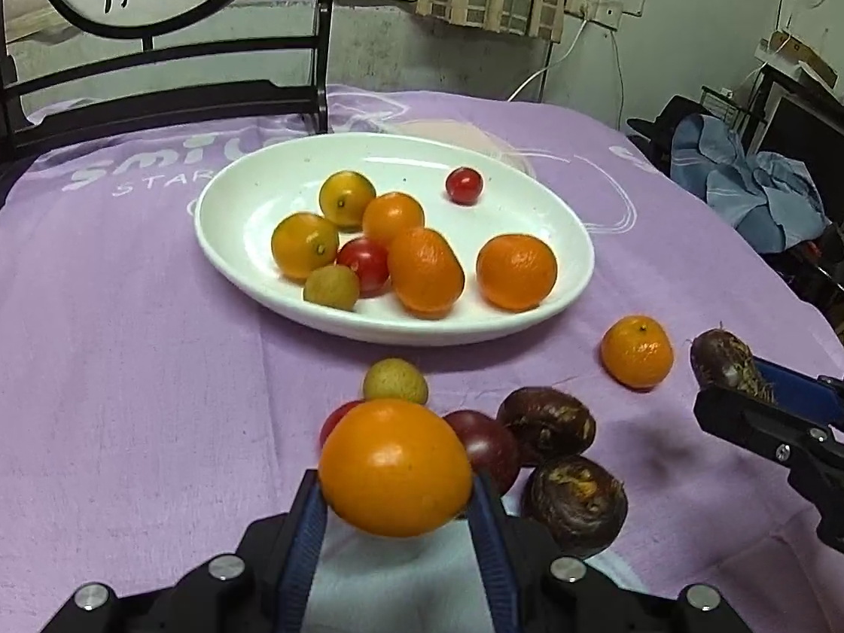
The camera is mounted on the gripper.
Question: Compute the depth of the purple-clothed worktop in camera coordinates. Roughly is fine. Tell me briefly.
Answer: Its depth is about 0.17 m.

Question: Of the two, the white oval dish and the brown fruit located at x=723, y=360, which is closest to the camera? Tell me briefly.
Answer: Looks like the brown fruit.

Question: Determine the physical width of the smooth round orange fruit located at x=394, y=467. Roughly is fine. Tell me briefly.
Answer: Just about 0.04 m.

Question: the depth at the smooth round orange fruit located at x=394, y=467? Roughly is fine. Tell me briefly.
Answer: Estimated at 0.10 m.

